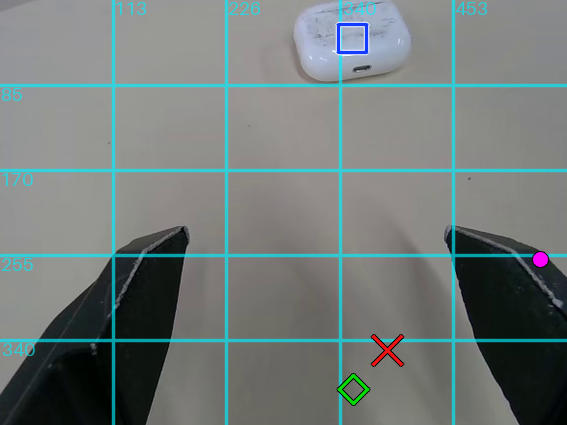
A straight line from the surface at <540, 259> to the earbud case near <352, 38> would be 12.2 cm long.
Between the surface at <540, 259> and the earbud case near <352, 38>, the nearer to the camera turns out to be the surface at <540, 259>.
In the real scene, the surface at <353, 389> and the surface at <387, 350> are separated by 1.5 cm, point to point.
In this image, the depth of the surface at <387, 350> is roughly 10.7 cm.
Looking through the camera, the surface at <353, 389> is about 10.1 cm away.
